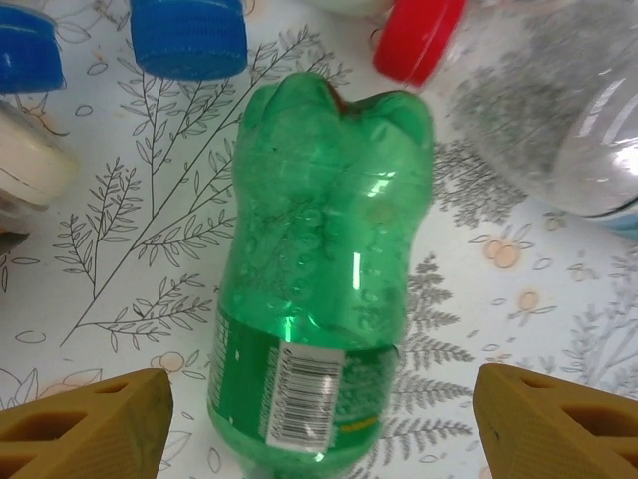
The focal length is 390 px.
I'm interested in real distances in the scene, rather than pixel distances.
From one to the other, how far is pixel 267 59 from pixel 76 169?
0.077 metres

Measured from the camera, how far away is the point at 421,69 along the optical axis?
12.2cm

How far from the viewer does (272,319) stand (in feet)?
0.340

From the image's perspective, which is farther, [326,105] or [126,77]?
[126,77]

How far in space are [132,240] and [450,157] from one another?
0.130 metres

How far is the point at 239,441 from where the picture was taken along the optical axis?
106 millimetres

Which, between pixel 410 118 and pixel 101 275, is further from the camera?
pixel 101 275

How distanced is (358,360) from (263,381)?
26 mm

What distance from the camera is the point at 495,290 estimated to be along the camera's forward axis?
172 millimetres

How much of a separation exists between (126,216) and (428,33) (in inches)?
4.80

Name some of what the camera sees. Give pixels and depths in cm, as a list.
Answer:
- blue cap (187, 34): 10.3 cm
- green bottle (319, 259): 10.4 cm
- white barcode panel (304, 394): 10.4 cm

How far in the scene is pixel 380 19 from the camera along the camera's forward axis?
0.146 metres

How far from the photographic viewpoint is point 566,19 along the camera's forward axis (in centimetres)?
15.4

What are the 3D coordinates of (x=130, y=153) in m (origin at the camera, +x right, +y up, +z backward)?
(-0.068, 0.032, -0.144)

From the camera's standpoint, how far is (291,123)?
0.335 feet

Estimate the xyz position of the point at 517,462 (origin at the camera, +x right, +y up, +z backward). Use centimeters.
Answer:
(3.9, -4.3, -7.5)

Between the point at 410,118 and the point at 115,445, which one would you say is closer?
the point at 115,445

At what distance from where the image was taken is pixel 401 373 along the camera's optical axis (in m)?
0.174
